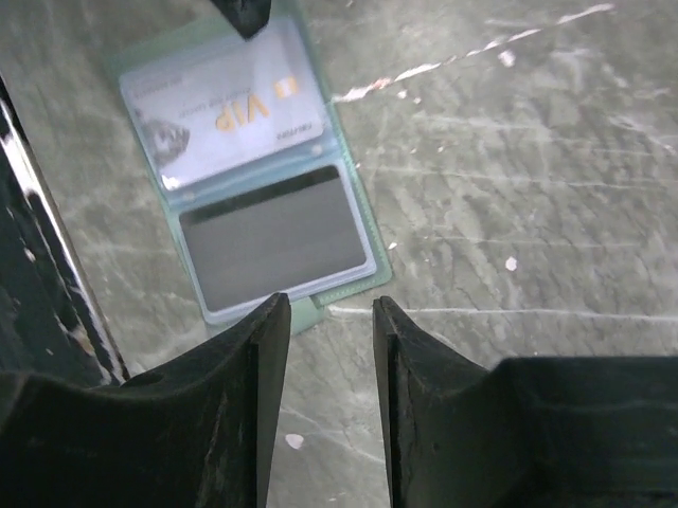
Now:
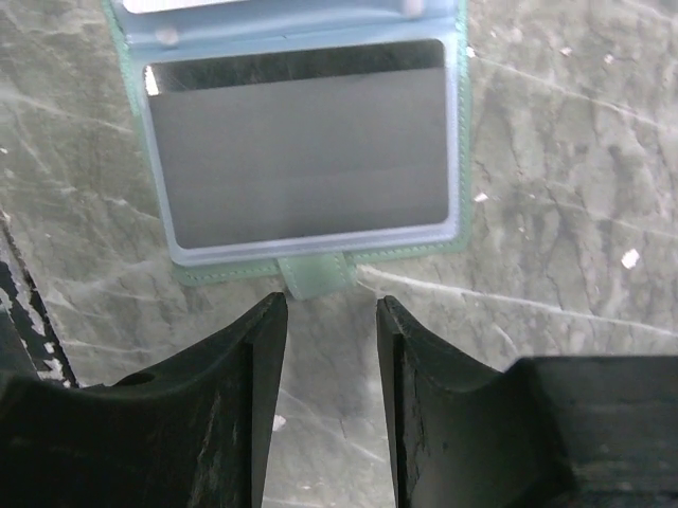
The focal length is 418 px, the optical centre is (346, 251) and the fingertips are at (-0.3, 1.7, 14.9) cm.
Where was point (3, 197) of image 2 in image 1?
[105, 307]
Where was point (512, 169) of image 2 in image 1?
[406, 224]
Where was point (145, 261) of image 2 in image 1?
[190, 331]
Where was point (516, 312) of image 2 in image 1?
[445, 319]
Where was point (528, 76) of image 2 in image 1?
[396, 169]
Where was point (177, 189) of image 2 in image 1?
[204, 278]
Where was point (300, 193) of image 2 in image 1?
[274, 263]
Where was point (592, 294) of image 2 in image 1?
[495, 294]
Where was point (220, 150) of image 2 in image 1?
[226, 250]
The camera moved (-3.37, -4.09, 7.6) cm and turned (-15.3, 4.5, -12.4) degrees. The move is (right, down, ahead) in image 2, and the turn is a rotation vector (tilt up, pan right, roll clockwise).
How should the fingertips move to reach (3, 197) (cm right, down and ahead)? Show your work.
Same point in image 1: (105, 307)
Lens distortion: small
Without the rotation = (105, 307) rotated by (15.3, -4.5, 12.4) degrees = (60, 135)
Disparity in y = 135 − 197 = -62 px
Pixels from centre = 135 − 251 = -116 px
Depth = (focal length × move down − pixels from centre × move ahead) ÷ disparity = (418 × (-4.09) − (-116) × 7.6) ÷ (-62) = (-1709.62 − (-881.6)) ÷ (-62) = -828.02 ÷ (-62) = 13.4 cm
Right of the camera ≈ -11.2 cm
Down from the camera ≈ -1.7 cm
From the fingertips = (right, down, depth) − fingertips = (-11.2, -1.7, 13.4) − (-0.3, 1.7, 14.9) = (-10.9, -3.4, -1.5) cm
Would closing now pinch that exact spot? no
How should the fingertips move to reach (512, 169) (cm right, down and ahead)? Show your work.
Same point in image 1: (406, 224)
Lens distortion: small
Without the rotation = (406, 224) rotated by (15.3, -4.5, 12.4) degrees = (392, 120)
Disparity in x = 392 − 512 = -120 px
Pixels from centre = 392 − 346 = 46 px
Depth = (focal length × move right − pixels from centre × move ahead) ÷ disparity = (418 × (-3.37) − 46 × 7.6) ÷ (-120) = (-1408.66 − 349.6) ÷ (-120) = -1758.26 ÷ (-120) = 14.7 cm
Right of the camera = (x − centre x) × depth ÷ focal length = (512 − 346) × 14.7 ÷ 418 = 5.8 cm
Down from the camera = (y − centre y) × depth ÷ focal length = (169 − 251) × 14.7 ÷ 418 = -2.9 cm
From the fingertips = (right, down, depth) − fingertips = (5.8, -2.9, 14.7) − (-0.3, 1.7, 14.9) = (6.1, -4.6, -0.2) cm
Would closing now pinch that exact spot? no
